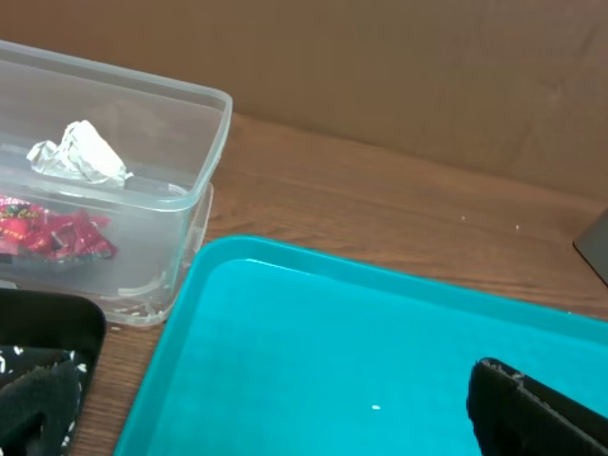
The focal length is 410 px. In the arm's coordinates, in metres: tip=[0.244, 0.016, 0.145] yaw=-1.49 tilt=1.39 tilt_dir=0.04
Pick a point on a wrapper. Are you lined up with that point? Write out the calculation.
Wrapper: pixel (10, 224)
Where the gripper would land, going straight down: below the picture
Offset right in the picture ≈ -0.138 m
Offset up in the picture ≈ 0.137 m
Picture right, in the arm's axes = (cos(yaw), sin(yaw)) = (cos(-1.49), sin(-1.49)) = (0.081, -0.997)
Picture up, in the arm's axes = (-sin(yaw), cos(yaw)) = (0.997, 0.081)
Move = offset right × picture right + offset up × picture up = -0.138 × (0.081, -0.997) + 0.137 × (0.997, 0.081) = (0.125, 0.149) m
Goal = tip + move = (0.244, 0.016) + (0.125, 0.149) = (0.369, 0.165) m
Distance to move = √(0.125² + 0.149²) = 0.194 m
Lined up (within 0.02 m)? 0.194 ≥ 0.02, so no
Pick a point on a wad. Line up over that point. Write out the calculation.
Wad: pixel (80, 153)
Where the gripper would land, going straight down: below the picture
Offset right in the picture ≈ -0.139 m
Offset up in the picture ≈ 0.245 m
Picture right, in the arm's axes = (cos(yaw), sin(yaw)) = (cos(-1.49), sin(-1.49)) = (0.081, -0.997)
Picture up, in the arm's axes = (-sin(yaw), cos(yaw)) = (0.997, 0.081)
Move = offset right × picture right + offset up × picture up = -0.139 × (0.081, -0.997) + 0.245 × (0.997, 0.081) = (0.233, 0.158) m
Goal = tip + move = (0.244, 0.016) + (0.233, 0.158) = (0.477, 0.174) m
Distance to move = √(0.233² + 0.158²) = 0.282 m
Lined up before moving (within 0.02 m)? 0.282 ≥ 0.02, so no
